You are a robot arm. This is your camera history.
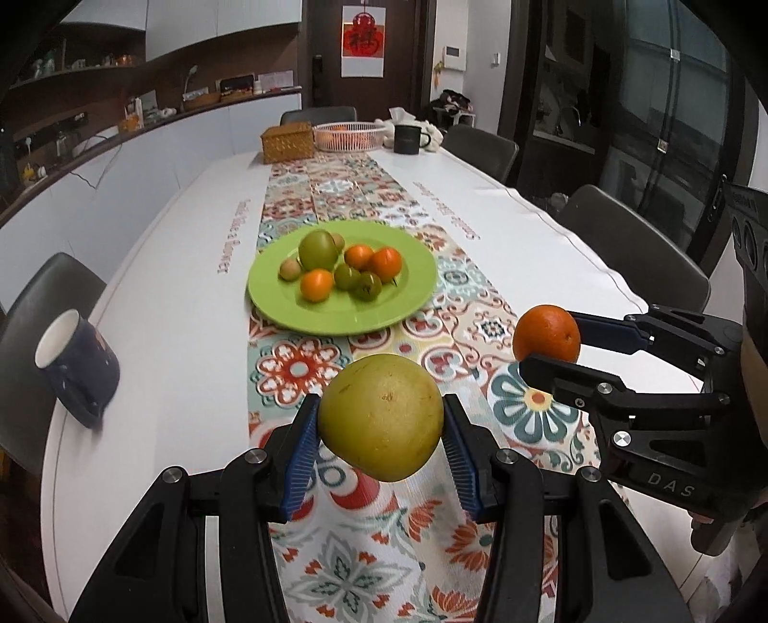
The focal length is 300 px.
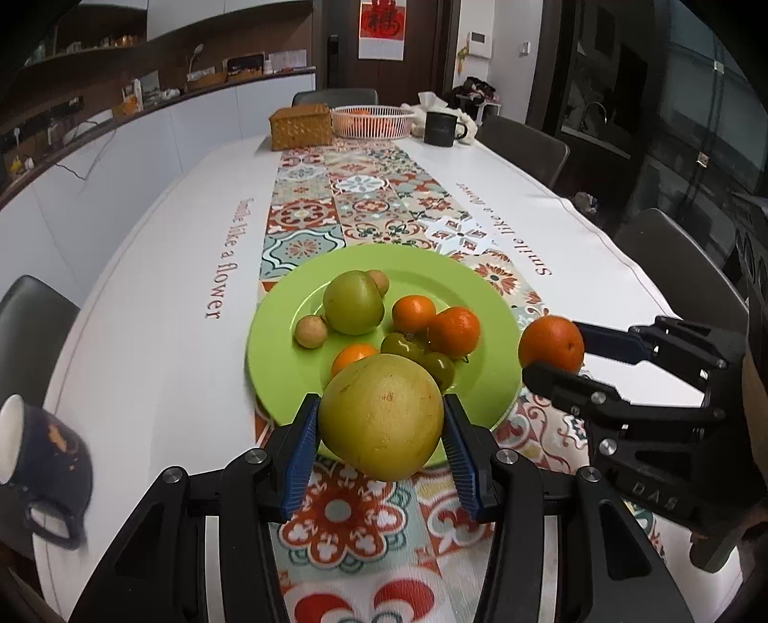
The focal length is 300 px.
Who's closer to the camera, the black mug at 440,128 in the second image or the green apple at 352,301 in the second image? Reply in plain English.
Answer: Going with the green apple.
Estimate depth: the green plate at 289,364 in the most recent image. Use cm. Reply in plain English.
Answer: Depth: 20.8 centimetres.
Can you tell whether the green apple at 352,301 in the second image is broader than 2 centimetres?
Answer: Yes
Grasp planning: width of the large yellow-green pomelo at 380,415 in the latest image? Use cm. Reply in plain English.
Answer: Around 4.4 centimetres, I'd say.
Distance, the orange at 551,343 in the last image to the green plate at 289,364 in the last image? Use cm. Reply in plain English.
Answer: Roughly 17.3 centimetres in a straight line.
